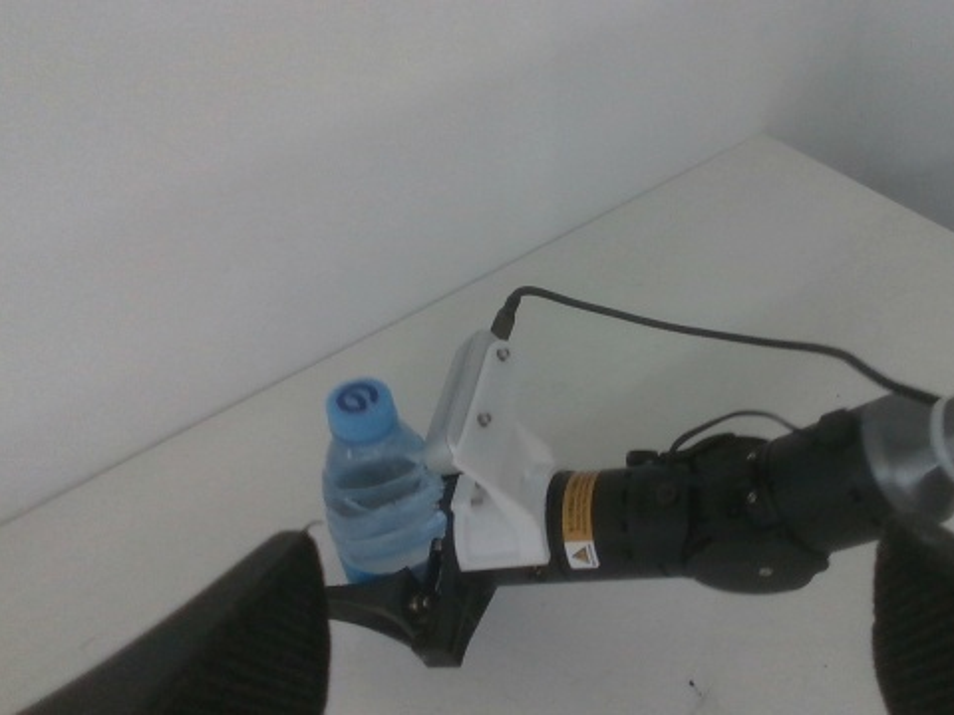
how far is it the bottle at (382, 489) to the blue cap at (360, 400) Approx. 47mm
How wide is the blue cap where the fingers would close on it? Approx. 32mm
